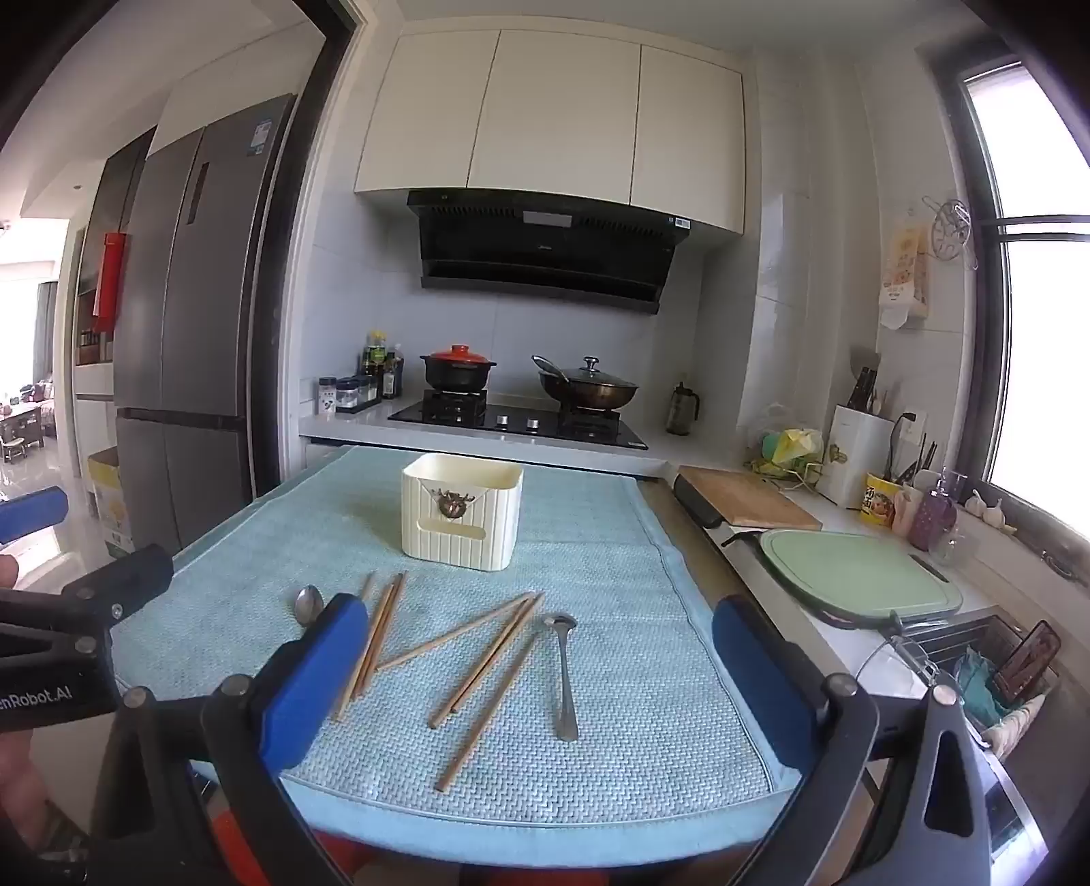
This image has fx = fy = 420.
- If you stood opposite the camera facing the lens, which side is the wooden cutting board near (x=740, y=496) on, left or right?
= left
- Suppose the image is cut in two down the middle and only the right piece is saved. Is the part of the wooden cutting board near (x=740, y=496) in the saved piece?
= yes
